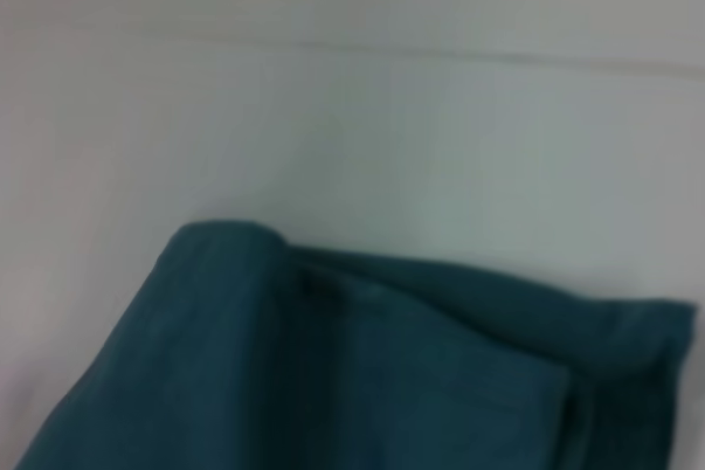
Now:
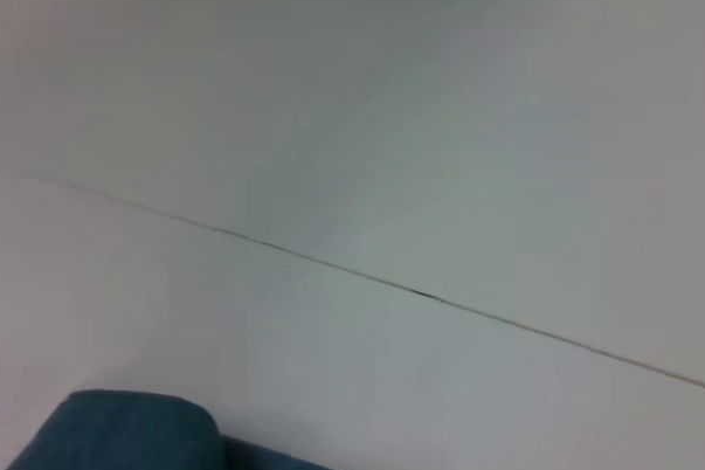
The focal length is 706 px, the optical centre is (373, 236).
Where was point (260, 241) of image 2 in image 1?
[333, 37]
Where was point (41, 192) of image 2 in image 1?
[115, 41]
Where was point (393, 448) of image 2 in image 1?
[507, 214]
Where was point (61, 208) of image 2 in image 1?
[137, 52]
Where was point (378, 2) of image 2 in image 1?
out of view
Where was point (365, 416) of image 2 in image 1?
[473, 189]
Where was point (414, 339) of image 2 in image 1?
[513, 101]
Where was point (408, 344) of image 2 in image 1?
[507, 107]
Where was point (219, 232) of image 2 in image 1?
[291, 38]
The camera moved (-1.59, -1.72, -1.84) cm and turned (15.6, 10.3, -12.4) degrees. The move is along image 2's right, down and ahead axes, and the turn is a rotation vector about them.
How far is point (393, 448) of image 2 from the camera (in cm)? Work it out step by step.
In image 1: (507, 214)
Lens distortion: small
Corrected for the turn = (507, 214) rotated by (-15.6, -10.3, 12.4) degrees = (361, 424)
Parallax in x = 361 - 393 = -32 px
Pixels from centre = 361 - 373 = -12 px
Depth = (focal length × move right - pixels from centre × move ahead) / parallax = (706 × (-1.59) - (-12) × (-1.84)) / (-32) = (-1122.54 - 22.08) / (-32) = -1144.62 / (-32) = 35.8 cm
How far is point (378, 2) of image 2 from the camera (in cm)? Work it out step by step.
In image 1: out of view, so can't triangulate
Estimated depth ≈ 70.5 cm
